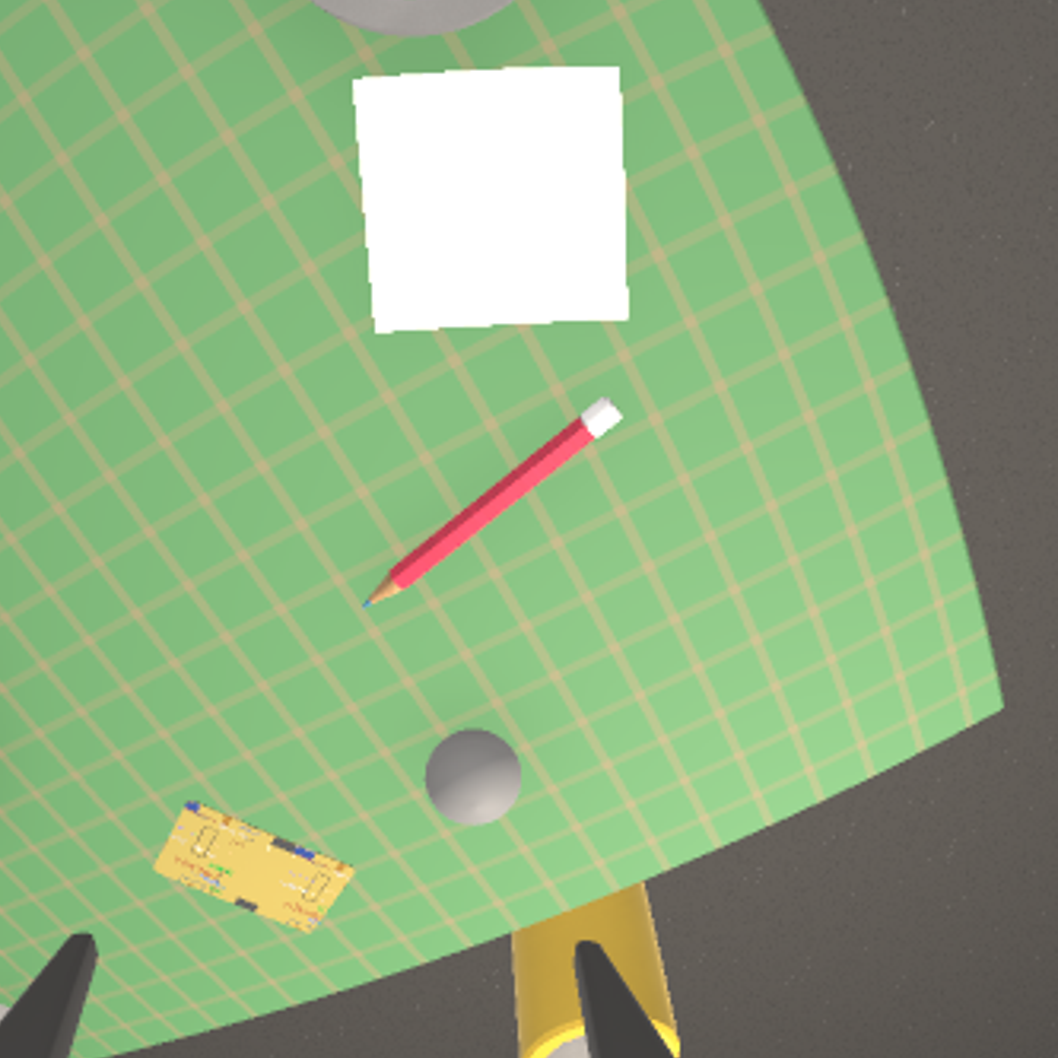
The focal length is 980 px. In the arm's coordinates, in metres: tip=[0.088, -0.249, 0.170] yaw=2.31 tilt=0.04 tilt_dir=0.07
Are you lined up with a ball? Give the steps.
Ball: at (471, 776)
Spot straight below the gripper: (397, 391)
Error right in the picture ≈ 0.029 m
Error up in the picture ≈ -0.144 m
Picture right, in the arm's axes = (cos(yaw), sin(yaw)) = (cos(2.31), sin(2.31)) = (-0.674, 0.739)
Picture up, in the arm's axes = (-sin(yaw), cos(yaw)) = (-0.739, -0.674)
Move = error right × picture right + error up × picture up = 0.029 × (-0.674, 0.739) + (-0.144) × (-0.739, -0.674) = (0.087, 0.118) m
New position = tip + move = (0.088, -0.249) + (0.087, 0.118) = (0.175, -0.131) m
Distance to move = √(0.087² + 0.118²) = 0.147 m
Lined up (within 0.02 m)? 0.147 ≥ 0.02, so no
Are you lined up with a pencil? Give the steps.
Pencil: at (500, 497)
Spot straight below the gripper: (397, 391)
Error right in the picture ≈ 0.037 m
Error up in the picture ≈ -0.037 m
Picture right, in the arm's axes = (cos(yaw), sin(yaw)) = (cos(2.31), sin(2.31)) = (-0.674, 0.739)
Picture up, in the arm's axes = (-sin(yaw), cos(yaw)) = (-0.739, -0.674)
Move = error right × picture right + error up × picture up = 0.037 × (-0.674, 0.739) + (-0.037) × (-0.739, -0.674) = (0.002, 0.052) m
New position = tip + move = (0.088, -0.249) + (0.002, 0.052) = (0.090, -0.197) m
Distance to move = √(0.002² + 0.052²) = 0.052 m
Lined up (within 0.02 m)? 0.052 ≥ 0.02, so no
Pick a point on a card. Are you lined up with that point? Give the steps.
Card: at (252, 868)
Spot straight below the gripper: (397, 391)
Error right in the picture ≈ -0.071 m
Error up in the picture ≈ -0.231 m
Picture right, in the arm's axes = (cos(yaw), sin(yaw)) = (cos(2.31), sin(2.31)) = (-0.674, 0.739)
Picture up, in the arm's axes = (-sin(yaw), cos(yaw)) = (-0.739, -0.674)
Move = error right × picture right + error up × picture up = -0.071 × (-0.674, 0.739) + (-0.231) × (-0.739, -0.674) = (0.219, 0.103) m
New position = tip + move = (0.088, -0.249) + (0.219, 0.103) = (0.307, -0.146) m
Distance to move = √(0.219² + 0.103²) = 0.242 m
Lined up (within 0.02 m)? 0.242 ≥ 0.02, so no
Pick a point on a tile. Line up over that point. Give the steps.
Tile: at (494, 195)
Spot straight below the gripper: (397, 391)
Error right in the picture ≈ 0.033 m
Error up in the picture ≈ 0.070 m
Picture right, in the arm's axes = (cos(yaw), sin(yaw)) = (cos(2.31), sin(2.31)) = (-0.674, 0.739)
Picture up, in the arm's axes = (-sin(yaw), cos(yaw)) = (-0.739, -0.674)
Move = error right × picture right + error up × picture up = 0.033 × (-0.674, 0.739) + 0.070 × (-0.739, -0.674) = (-0.074, -0.023) m
New position = tip + move = (0.088, -0.249) + (-0.074, -0.023) = (0.014, -0.272) m
Distance to move = √((-0.074)² + (-0.023)²) = 0.077 m
Lined up to begin with (within 0.02 m)? 0.077 ≥ 0.02, so no
